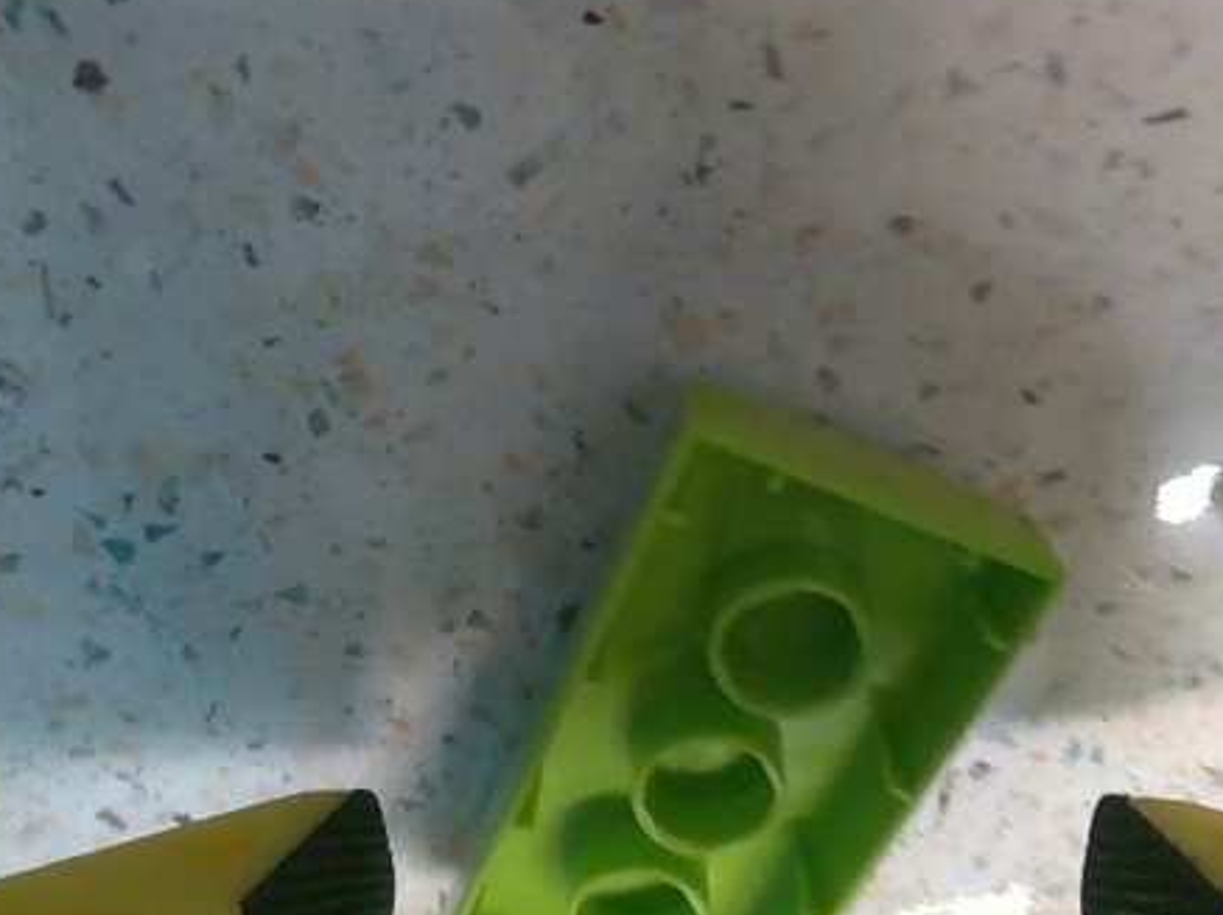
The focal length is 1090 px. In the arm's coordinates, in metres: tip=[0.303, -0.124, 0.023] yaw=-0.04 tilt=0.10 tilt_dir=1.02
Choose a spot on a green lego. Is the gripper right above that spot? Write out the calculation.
Green lego: at (818, 605)
Going straight down, the gripper lands at: (735, 835)
Error right in the picture ≈ 0.007 m
Error up in the picture ≈ 0.020 m
Picture right, in the arm's axes = (cos(yaw), sin(yaw)) = (cos(-0.04), sin(-0.04)) = (0.999, -0.040)
Picture up, in the arm's axes = (-sin(yaw), cos(yaw)) = (0.040, 0.999)
Move = error right × picture right + error up × picture up = 0.007 × (0.999, -0.040) + 0.020 × (0.040, 0.999) = (0.008, 0.020) m
New position = tip + move = (0.303, -0.124) + (0.008, 0.020) = (0.311, -0.104) m
Length of the move = √(0.008² + 0.020²) = 0.022 m
Lined up (within 0.02 m)? 0.022 ≥ 0.02, so no
